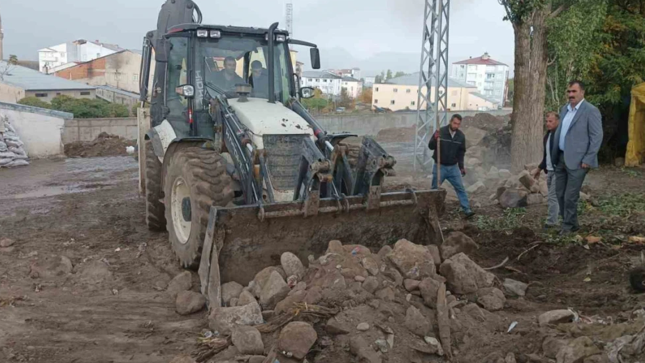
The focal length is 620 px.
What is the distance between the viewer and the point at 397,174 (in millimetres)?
14325

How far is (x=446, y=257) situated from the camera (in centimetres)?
618

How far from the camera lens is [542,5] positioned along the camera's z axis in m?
12.7

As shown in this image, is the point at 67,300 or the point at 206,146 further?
the point at 206,146

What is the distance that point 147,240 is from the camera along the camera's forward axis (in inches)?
313

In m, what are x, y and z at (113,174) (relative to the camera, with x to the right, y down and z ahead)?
(-4.94, -0.16, 14.69)

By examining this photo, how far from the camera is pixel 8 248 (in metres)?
7.41

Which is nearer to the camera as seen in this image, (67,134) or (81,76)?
(67,134)

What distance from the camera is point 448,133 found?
366 inches

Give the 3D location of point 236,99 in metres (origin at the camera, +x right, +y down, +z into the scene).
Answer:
(-1.00, -0.95, 7.18)

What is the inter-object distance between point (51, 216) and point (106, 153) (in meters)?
9.52

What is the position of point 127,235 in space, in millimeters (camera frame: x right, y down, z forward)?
(-2582, 720, 8224)

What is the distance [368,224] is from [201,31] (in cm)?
296

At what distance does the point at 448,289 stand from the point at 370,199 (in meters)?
1.15

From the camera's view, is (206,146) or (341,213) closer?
(341,213)

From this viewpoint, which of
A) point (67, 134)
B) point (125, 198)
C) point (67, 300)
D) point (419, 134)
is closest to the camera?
point (67, 300)

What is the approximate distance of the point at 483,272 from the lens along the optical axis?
18.4ft

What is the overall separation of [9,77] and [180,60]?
38.3 meters

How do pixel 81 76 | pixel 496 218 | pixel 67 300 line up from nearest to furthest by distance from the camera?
pixel 67 300 < pixel 496 218 < pixel 81 76

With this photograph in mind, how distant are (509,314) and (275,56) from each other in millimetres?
4175

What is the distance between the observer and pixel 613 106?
15.3 m

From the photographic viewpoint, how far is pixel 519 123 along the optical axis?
1351 cm

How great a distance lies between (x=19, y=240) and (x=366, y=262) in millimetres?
4899
